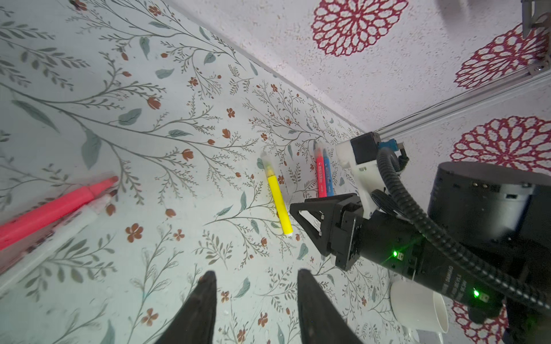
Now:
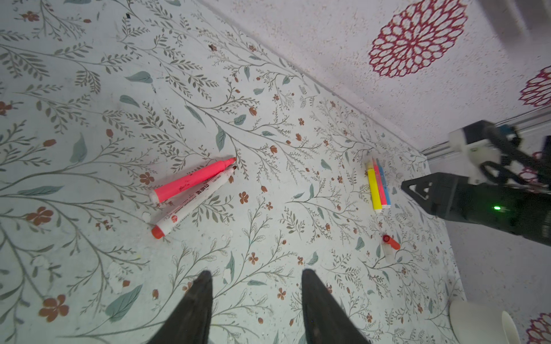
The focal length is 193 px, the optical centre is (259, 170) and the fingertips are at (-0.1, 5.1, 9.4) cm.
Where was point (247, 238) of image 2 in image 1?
[139, 291]
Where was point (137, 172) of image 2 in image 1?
out of view
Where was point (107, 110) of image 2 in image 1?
out of view
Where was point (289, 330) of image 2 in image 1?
out of view
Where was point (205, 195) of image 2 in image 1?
[48, 248]
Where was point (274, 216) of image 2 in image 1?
[187, 247]
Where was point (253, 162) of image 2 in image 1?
[152, 177]
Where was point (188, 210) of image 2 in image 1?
[6, 281]
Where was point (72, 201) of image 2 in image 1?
out of view
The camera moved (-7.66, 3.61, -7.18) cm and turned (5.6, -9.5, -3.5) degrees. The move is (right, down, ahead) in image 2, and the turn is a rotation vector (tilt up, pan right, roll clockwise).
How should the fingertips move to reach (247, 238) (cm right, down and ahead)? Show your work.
In image 1: (139, 291)
Lens distortion: small
Corrected for the turn = (139, 291) rotated by (-5.6, 9.5, 3.5) degrees = (166, 300)
Disparity in x = 166 − 247 = -81 px
Pixels from centre = 166 − 259 = -93 px
Depth = (focal length × move right − pixels from centre × move ahead) ÷ disparity = (193 × (-7.66) − (-93) × (-7.18)) ÷ (-81) = (-1478.38 − 667.74) ÷ (-81) = -2146.12 ÷ (-81) = 26.5 cm
Right of the camera ≈ -1.7 cm
Down from the camera ≈ 8.8 cm
From the fingertips = (right, down, depth) − fingertips = (-1.7, 8.8, 26.5) − (-0.1, 5.1, 9.4) = (-1.6, 3.7, 17.1) cm
Between the fingers? no
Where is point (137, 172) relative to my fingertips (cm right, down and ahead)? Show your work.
In image 1: out of view, so can't triangulate
Estimated depth ≈ 22.7 cm
Right of the camera = (x − centre x) × depth ÷ focal length = (137 − 259) × 22.7 ÷ 193 = -14.3 cm
Down from the camera = (y − centre y) × depth ÷ focal length = (172 − 170) × 22.7 ÷ 193 = 0.2 cm
From the fingertips = (right, down, depth) − fingertips = (-14.3, 0.2, 22.7) − (-0.1, 5.1, 9.4) = (-14.2, -4.9, 13.3) cm
Between the fingers? no
